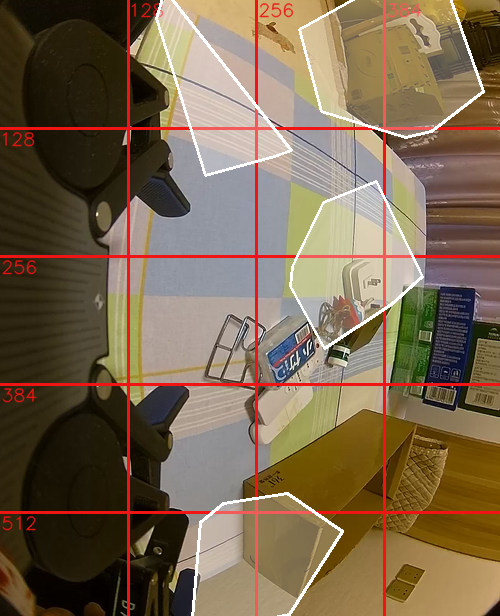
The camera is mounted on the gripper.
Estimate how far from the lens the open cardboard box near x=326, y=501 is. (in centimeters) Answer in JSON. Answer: {"result_cm": 28.4}
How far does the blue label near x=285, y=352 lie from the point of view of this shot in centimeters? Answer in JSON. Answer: {"result_cm": 31.7}
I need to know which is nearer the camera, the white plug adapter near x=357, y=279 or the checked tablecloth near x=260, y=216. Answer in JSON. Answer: {"result": "checked tablecloth"}
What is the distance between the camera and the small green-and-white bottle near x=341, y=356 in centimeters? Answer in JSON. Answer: {"result_cm": 41.9}
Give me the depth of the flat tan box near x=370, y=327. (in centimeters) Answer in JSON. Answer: {"result_cm": 45.7}
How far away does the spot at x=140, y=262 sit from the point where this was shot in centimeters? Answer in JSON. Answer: {"result_cm": 22.7}
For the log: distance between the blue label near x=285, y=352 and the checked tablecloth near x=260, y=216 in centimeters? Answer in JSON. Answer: {"result_cm": 15.5}
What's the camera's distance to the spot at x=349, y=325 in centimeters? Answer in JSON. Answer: {"result_cm": 41.7}
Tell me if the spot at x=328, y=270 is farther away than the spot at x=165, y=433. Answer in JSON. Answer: {"result": true}
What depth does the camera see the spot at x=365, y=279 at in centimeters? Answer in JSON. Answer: {"result_cm": 44.0}
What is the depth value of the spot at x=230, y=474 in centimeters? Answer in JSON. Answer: {"result_cm": 31.9}
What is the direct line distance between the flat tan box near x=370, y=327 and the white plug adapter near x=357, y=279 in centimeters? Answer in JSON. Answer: {"result_cm": 8.9}
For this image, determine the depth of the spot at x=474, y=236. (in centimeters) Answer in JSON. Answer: {"result_cm": 119.3}
